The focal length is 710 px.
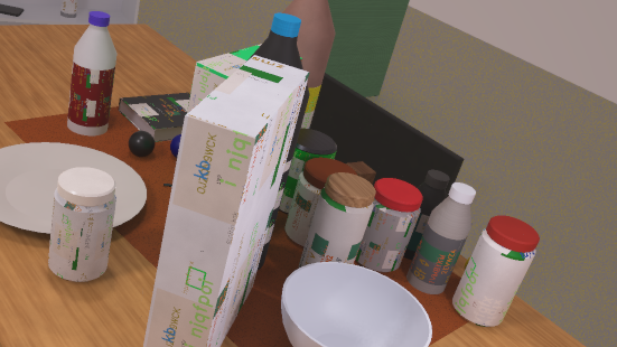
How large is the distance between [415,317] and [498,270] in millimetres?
134

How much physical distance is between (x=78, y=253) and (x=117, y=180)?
0.227 metres

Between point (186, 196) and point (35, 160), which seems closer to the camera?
point (186, 196)

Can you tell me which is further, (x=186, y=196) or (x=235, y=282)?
(x=235, y=282)

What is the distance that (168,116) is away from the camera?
45.38 inches

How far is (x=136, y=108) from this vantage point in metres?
1.152

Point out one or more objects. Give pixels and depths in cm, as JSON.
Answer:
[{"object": "box", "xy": [220, 215], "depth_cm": 59.4}, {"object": "jar", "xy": [82, 224], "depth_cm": 73.5}]

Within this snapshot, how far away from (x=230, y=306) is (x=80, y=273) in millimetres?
179

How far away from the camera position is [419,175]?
2819 millimetres

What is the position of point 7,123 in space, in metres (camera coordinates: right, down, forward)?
(-0.455, -0.076, 1.049)

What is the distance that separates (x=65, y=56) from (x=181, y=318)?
0.843 metres

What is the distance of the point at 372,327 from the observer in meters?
0.817

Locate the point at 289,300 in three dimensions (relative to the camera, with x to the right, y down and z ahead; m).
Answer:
(-0.021, 0.140, 0.779)

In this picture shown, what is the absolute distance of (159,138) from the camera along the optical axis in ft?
3.671

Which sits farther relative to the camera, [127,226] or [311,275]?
[127,226]

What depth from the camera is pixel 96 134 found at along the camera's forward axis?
3.562 feet

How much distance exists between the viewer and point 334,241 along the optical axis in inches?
32.64

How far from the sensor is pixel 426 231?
0.919 m
